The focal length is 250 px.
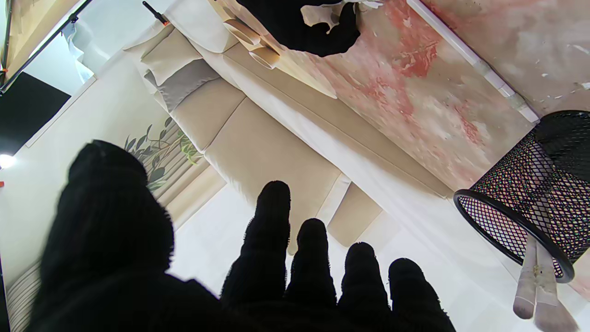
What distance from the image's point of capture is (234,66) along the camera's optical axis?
2.691ft

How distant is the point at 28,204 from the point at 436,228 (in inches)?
51.41

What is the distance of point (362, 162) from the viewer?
58.3cm

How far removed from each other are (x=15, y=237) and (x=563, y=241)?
1361 mm

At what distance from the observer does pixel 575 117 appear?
0.183 m

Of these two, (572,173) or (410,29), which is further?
(410,29)

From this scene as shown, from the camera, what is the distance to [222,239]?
2.033 feet

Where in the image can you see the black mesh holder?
(529, 193)

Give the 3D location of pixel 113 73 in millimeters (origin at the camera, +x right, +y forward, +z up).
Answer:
(-748, 1006, 391)

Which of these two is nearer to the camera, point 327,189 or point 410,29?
point 410,29

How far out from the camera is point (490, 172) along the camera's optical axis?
0.205 metres

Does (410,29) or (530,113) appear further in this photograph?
(410,29)

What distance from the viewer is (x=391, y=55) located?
32.0 centimetres

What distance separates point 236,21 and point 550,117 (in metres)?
0.963

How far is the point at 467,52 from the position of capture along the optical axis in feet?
0.717

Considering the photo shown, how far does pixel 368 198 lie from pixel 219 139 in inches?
17.39

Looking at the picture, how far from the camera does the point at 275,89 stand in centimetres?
73.0

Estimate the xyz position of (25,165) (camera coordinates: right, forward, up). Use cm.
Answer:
(-106.5, 96.4, 1.7)
